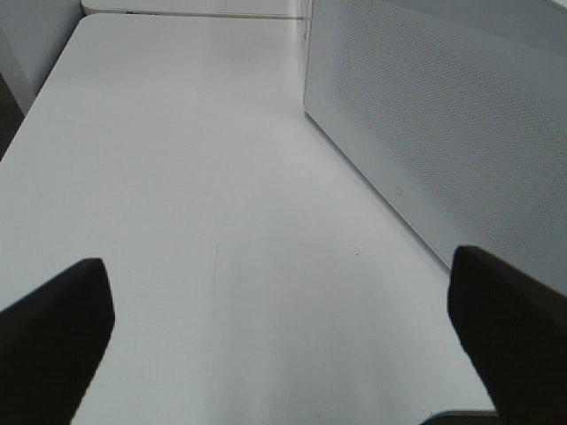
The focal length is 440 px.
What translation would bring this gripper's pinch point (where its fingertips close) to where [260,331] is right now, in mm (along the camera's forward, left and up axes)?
(247, 18, -85)

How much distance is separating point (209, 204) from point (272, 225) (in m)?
0.07

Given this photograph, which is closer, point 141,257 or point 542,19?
point 542,19

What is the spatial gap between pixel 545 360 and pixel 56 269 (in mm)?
408

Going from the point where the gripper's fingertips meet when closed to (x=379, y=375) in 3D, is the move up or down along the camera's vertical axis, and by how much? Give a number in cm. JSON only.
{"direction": "down", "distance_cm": 11.3}

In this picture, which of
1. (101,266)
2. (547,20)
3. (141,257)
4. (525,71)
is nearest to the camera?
(101,266)

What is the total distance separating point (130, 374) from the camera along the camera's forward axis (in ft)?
1.13

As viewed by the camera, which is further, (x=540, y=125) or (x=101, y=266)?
(x=540, y=125)

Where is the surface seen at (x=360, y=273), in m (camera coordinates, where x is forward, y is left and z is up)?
(0.407, -0.073, -0.074)

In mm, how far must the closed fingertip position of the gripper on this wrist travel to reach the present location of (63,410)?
56

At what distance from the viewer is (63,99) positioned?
1.823 ft

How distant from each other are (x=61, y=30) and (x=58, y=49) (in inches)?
1.20

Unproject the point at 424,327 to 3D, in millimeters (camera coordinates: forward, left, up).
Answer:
(375, -122, -114)

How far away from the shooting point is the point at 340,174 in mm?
486

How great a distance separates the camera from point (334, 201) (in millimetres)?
461

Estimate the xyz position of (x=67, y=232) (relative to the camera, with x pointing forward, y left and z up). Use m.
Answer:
(0.427, 0.207, -0.038)

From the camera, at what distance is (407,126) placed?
1.255 feet

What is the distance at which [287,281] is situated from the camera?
399mm

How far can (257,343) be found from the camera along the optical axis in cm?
36.2

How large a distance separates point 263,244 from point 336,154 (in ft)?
0.49

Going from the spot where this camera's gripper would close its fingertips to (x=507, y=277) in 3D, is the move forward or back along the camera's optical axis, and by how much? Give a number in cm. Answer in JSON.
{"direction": "back", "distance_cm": 2.2}

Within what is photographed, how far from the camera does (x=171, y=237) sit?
0.43 m

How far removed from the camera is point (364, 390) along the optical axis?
34.1cm

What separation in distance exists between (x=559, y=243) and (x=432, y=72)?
0.489ft

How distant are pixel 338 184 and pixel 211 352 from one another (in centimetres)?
21.9

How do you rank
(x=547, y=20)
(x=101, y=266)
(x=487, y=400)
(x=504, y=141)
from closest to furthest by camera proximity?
1. (x=101, y=266)
2. (x=547, y=20)
3. (x=504, y=141)
4. (x=487, y=400)

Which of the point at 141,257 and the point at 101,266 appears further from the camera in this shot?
the point at 141,257
